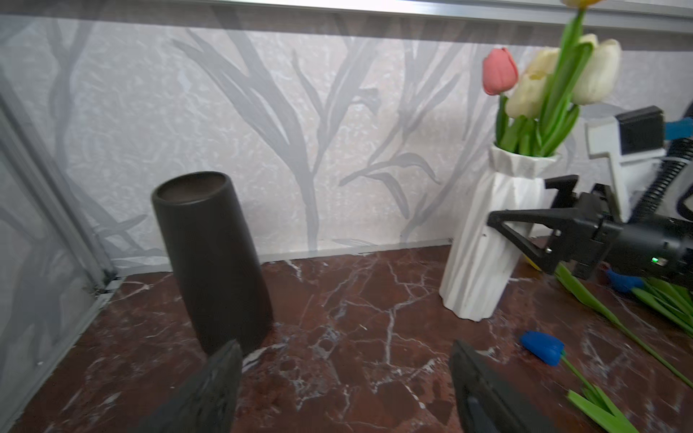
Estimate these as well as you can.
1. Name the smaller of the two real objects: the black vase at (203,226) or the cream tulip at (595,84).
cream tulip
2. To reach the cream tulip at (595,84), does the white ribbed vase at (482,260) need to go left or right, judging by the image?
right
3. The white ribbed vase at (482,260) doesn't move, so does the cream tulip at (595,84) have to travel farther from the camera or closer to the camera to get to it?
farther
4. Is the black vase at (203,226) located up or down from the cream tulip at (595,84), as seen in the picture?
down
